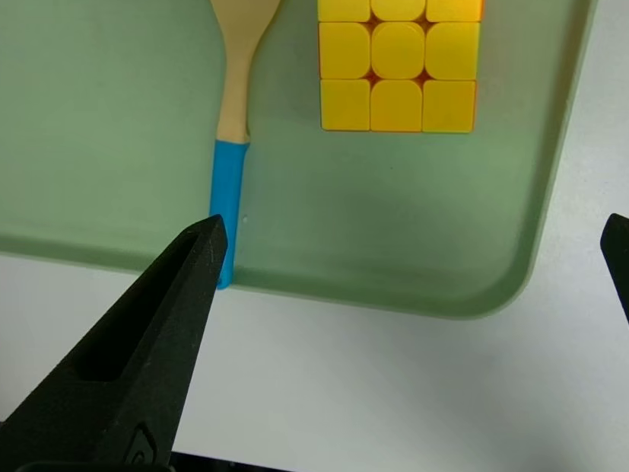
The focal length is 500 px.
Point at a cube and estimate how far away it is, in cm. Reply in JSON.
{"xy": [398, 50], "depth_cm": 16.9}
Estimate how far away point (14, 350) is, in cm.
32.0
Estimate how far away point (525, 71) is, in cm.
21.7
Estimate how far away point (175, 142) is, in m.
0.25
